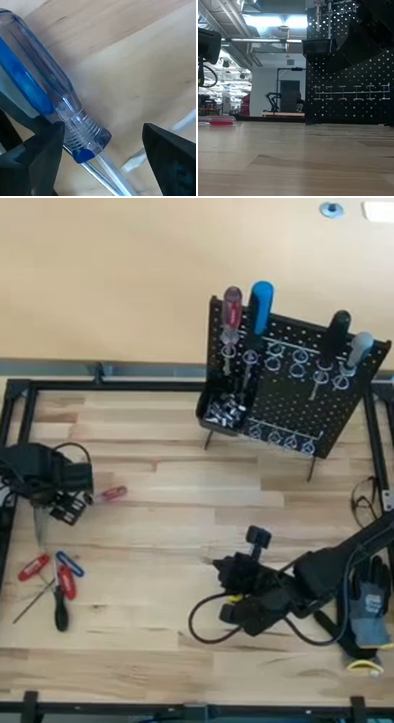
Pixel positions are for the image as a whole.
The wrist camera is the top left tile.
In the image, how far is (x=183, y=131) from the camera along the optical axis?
116 millimetres

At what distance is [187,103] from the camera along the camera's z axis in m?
0.110

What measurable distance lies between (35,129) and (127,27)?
0.277ft

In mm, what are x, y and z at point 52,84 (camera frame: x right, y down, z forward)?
(-27, -8, 101)

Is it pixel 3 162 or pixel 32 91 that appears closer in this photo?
pixel 3 162

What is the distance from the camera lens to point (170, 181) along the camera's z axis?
0.078 metres

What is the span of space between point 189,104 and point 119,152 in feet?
0.183

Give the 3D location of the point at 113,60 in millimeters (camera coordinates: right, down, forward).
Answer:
(9, -23, 109)

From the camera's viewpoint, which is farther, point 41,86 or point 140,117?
point 140,117

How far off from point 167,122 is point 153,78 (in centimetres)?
3.0

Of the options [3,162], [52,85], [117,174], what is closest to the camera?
[3,162]

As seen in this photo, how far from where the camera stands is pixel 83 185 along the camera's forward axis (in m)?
0.146

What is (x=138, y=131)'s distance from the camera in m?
0.121

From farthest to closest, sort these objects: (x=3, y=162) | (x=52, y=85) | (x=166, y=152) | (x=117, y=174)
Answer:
(x=117, y=174)
(x=52, y=85)
(x=166, y=152)
(x=3, y=162)

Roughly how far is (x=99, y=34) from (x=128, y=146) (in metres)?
0.078

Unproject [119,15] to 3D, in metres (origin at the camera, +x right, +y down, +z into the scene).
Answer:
(0.012, -0.046, 0.101)

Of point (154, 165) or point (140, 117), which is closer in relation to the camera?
point (154, 165)

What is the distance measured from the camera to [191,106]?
0.111 meters

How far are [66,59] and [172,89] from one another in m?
0.068

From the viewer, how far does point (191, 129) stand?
0.115m

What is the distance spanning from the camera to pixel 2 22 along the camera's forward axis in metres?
0.093

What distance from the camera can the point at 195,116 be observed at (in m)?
0.112

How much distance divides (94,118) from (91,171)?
0.042m
